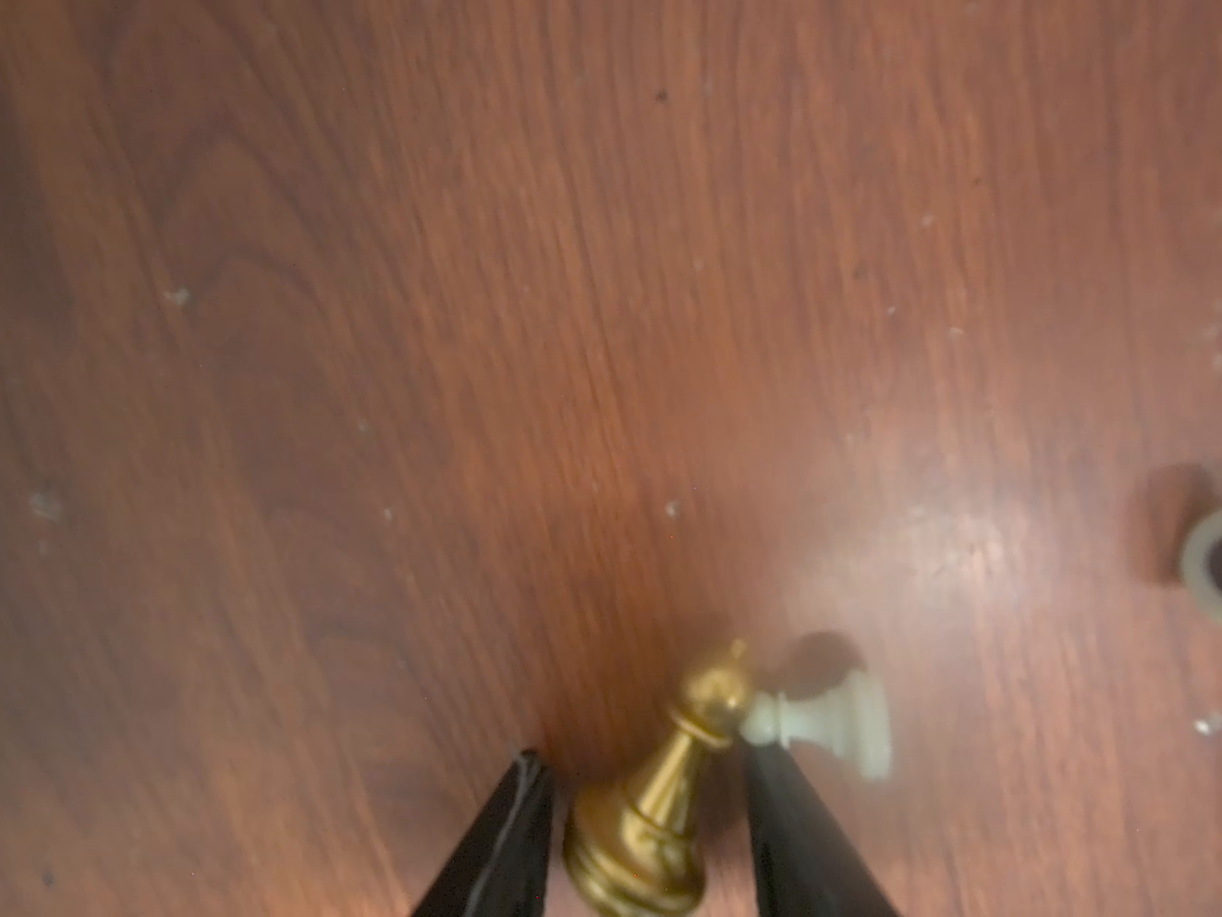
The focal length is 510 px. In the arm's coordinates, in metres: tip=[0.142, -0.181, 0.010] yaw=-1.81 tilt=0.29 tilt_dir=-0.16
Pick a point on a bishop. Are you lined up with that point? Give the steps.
Bishop: pixel (661, 809)
Where the gripper would land: (656, 754)
Gap right in the picture: about 0.000 m
Gap up in the picture: about -0.005 m
Picture right, in the arm's axes = (cos(yaw), sin(yaw)) = (cos(-1.81), sin(-1.81)) = (-0.237, -0.972)
Picture up, in the arm's axes = (-sin(yaw), cos(yaw)) = (0.972, -0.237)
Move = gap right * picture right + gap up * picture up = 0.000 * (-0.237, -0.972) + (-0.005) * (0.972, -0.237) = (-0.005, 0.001) m
Goal = tip + move = (0.142, -0.181) + (-0.005, 0.001) = (0.137, -0.180) m
Length of the move = sqrt((-0.005)^2 + 0.001^2) = 0.005 m
Lined up (within 0.02 m)? 0.005 < 0.02, so yes
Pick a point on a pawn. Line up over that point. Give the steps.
Pawn: pixel (820, 726)
Where the gripper would land: (656, 754)
Gap right in the picture: about 0.032 m
Gap up in the picture: about 0.002 m
Picture right, in the arm's axes = (cos(yaw), sin(yaw)) = (cos(-1.81), sin(-1.81)) = (-0.237, -0.972)
Picture up, in the arm's axes = (-sin(yaw), cos(yaw)) = (0.972, -0.237)
Move = gap right * picture right + gap up * picture up = 0.032 * (-0.237, -0.972) + 0.002 * (0.972, -0.237) = (-0.006, -0.032) m
Goal = tip + move = (0.142, -0.181) + (-0.006, -0.032) = (0.136, -0.213) m
Length of the move = sqrt((-0.006)^2 + (-0.032)^2) = 0.033 m
Lined up to begin with (within 0.02 m)? 0.033 >= 0.02, so no
